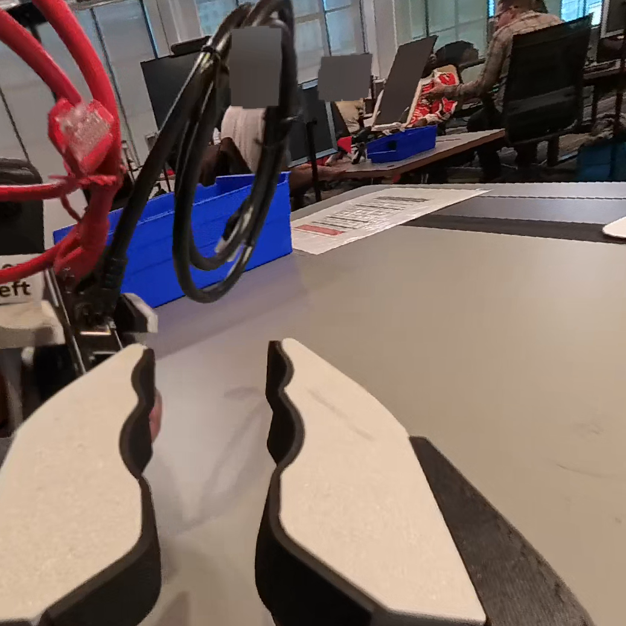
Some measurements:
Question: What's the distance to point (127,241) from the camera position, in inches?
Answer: I'd estimate 6.2 inches.

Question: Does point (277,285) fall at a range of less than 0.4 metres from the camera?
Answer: no

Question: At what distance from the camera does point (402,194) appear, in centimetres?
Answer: Looks like 88.3 centimetres.

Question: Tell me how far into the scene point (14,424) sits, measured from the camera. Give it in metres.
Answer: It's about 0.169 metres away.

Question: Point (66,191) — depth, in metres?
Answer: About 0.157 metres from the camera.

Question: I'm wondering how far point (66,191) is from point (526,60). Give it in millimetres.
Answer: Roughly 4104 millimetres in a straight line.

